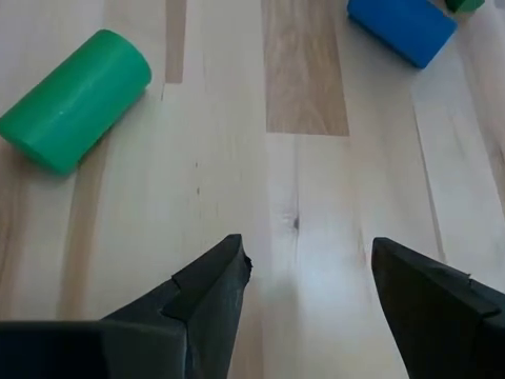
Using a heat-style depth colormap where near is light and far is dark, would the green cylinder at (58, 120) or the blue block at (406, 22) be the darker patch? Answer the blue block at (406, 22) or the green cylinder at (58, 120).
the blue block

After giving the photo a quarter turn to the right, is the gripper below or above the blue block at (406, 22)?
above

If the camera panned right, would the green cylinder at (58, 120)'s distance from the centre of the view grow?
yes

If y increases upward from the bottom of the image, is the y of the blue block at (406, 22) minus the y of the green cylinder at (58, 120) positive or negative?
positive

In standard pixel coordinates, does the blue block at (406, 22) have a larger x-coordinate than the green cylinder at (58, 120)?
yes

